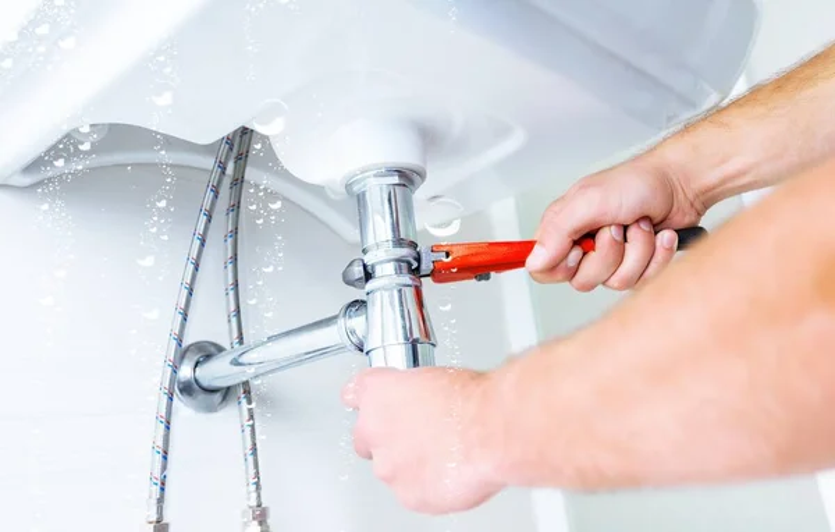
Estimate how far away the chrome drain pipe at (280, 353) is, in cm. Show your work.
Endpoints: (176, 383), (366, 333)
Actual size ≈ 12.6 cm
Size in the image = sqrt((366 - 176)^2 + (383 - 333)^2) = 196 px
Focal length ≈ 790 px
Distance from the camera = focal length * actual size / size in the image = 790 * 12.6 / 196 = 50.8 cm
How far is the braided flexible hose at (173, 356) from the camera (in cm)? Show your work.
Endpoints: (217, 150), (149, 531)
Actual size ≈ 24.8 cm
Size in the image = sqrt((217 - 149)^2 + (531 - 150)^2) = 387 px
Distance from the camera = focal length * actual size / size in the image = 790 * 24.8 / 387 = 50.6 cm
